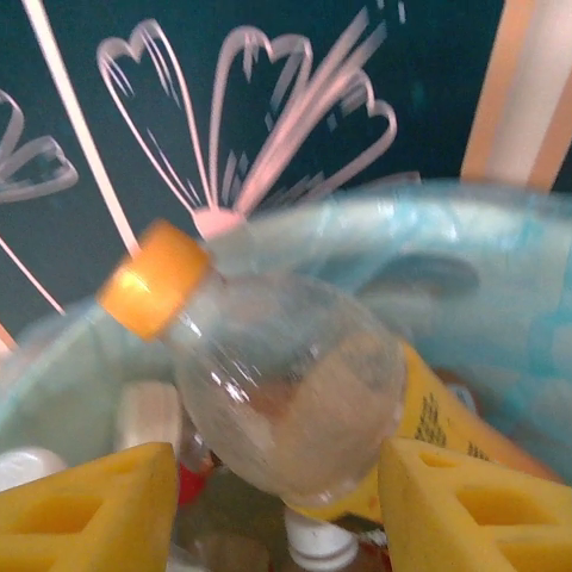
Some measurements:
- remaining stroke from the jaw tips to the white cap @ (322,547): 57 mm.
- remaining stroke from the jaw tips to the bottle @ (296,384): 33 mm.
- remaining stroke from the jaw tips to the bin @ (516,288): 91 mm.
- wrist-cam gripper alignment to the white cap @ (322,547): Right 21 mm and down 107 mm.
- left or right from the fingertips to the bin: Right.
